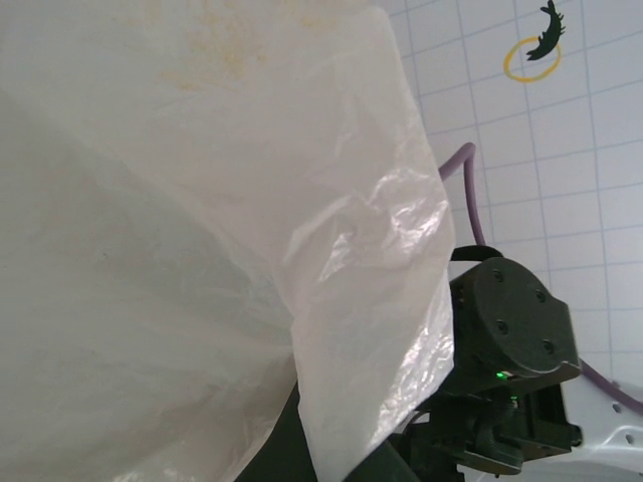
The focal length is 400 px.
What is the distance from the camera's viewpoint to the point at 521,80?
0.627 m

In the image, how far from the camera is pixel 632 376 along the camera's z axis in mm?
673

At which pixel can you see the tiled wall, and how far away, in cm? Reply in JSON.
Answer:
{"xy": [593, 151], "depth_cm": 61.6}

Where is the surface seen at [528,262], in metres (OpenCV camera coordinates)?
(0.367, 0.035, 0.688)

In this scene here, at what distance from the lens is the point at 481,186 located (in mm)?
683

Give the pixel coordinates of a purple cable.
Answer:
(471, 192)

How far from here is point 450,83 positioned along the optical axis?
0.663 meters

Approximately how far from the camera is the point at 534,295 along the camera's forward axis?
194 millimetres

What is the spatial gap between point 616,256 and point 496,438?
0.573 m

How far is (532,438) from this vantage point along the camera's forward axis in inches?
8.93

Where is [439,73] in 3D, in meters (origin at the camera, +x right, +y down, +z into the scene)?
(0.203, -0.287, 0.665)

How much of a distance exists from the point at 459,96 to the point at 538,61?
124 mm

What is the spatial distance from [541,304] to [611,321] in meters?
0.620

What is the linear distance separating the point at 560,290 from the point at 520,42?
418 mm

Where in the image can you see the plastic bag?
[181, 251]

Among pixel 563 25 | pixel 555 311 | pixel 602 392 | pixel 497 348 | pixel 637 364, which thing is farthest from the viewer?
pixel 637 364

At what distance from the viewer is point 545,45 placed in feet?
1.984

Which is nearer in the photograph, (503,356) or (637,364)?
(503,356)

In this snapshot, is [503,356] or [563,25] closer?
[503,356]

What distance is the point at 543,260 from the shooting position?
680mm
